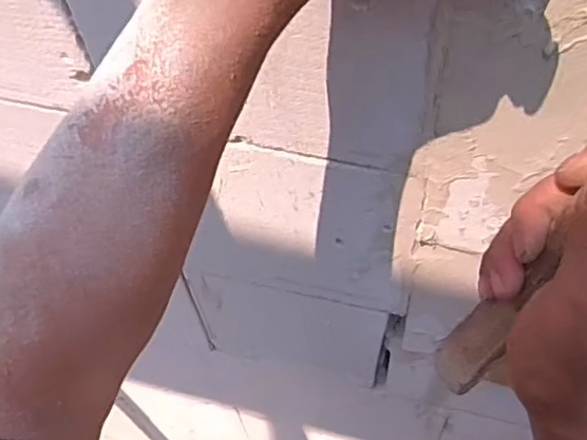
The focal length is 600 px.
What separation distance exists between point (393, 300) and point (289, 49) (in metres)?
0.270

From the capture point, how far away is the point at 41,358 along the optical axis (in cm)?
25.9

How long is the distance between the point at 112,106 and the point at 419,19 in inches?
7.44

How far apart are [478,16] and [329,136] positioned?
136mm

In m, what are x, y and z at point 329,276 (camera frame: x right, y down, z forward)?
(0.038, 0.059, 0.598)

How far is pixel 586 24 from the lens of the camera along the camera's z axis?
0.335 meters

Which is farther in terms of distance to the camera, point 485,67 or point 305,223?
point 305,223

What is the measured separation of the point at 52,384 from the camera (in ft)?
0.865

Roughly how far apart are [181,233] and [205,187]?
24 millimetres

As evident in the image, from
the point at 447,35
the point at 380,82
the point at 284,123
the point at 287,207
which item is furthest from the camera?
the point at 287,207

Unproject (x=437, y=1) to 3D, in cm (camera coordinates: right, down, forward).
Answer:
(8.1, -11.6, 35.5)

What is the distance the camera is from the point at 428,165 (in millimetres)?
442

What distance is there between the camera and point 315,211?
520 mm

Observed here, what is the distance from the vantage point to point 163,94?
0.263 m

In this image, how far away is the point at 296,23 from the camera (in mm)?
395

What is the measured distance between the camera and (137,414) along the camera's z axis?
45.11 inches

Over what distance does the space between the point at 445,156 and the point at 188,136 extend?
0.723ft

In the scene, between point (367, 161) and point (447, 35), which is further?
point (367, 161)

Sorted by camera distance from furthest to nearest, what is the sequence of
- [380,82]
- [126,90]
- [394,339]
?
[394,339]
[380,82]
[126,90]

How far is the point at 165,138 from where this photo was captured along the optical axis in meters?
0.267

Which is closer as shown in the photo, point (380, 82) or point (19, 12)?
point (380, 82)

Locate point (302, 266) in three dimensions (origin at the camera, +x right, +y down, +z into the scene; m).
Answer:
(0.011, 0.049, 0.595)

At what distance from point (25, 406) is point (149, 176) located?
11.1 cm
